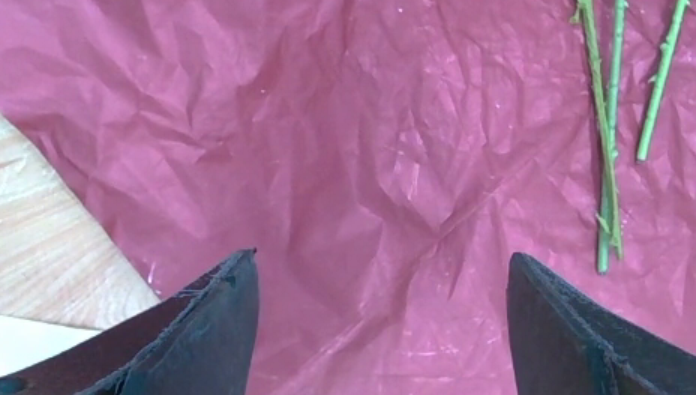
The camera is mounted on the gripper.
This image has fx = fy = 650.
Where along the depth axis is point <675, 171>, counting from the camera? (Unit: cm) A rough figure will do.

34cm

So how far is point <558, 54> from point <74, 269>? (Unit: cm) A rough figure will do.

26cm

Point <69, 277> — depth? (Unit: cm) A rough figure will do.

30cm

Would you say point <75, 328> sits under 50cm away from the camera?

yes

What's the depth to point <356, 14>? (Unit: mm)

323mm

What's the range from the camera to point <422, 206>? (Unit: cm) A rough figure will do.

32cm

